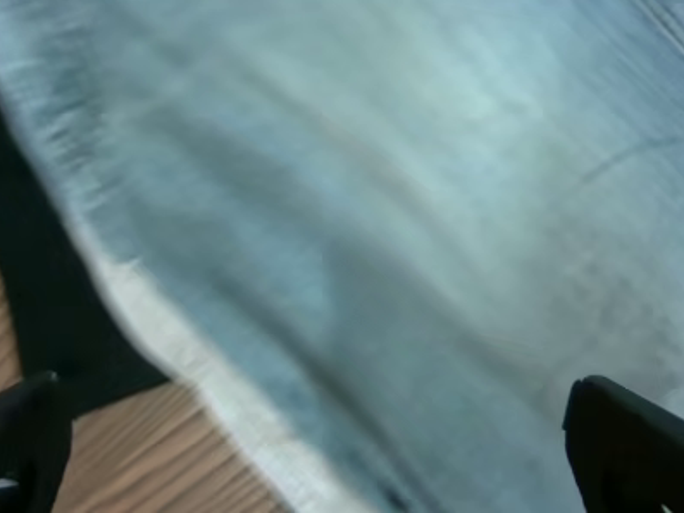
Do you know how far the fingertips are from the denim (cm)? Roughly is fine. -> 15
